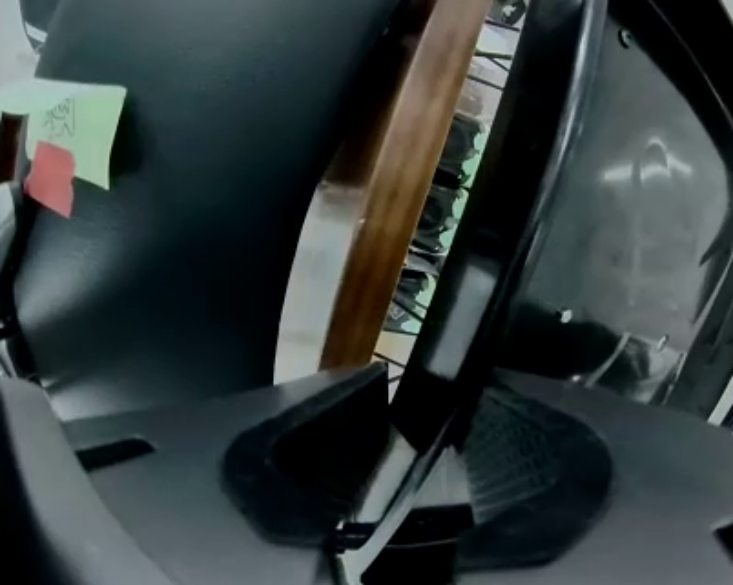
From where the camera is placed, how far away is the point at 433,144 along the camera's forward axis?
0.113m

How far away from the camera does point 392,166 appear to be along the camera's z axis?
0.122 m

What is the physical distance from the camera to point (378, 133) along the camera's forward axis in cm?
11.9

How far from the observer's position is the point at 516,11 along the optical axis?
855 mm

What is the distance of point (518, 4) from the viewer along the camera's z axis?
818 millimetres

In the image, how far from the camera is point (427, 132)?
110 mm

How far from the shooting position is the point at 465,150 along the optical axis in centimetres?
96.8
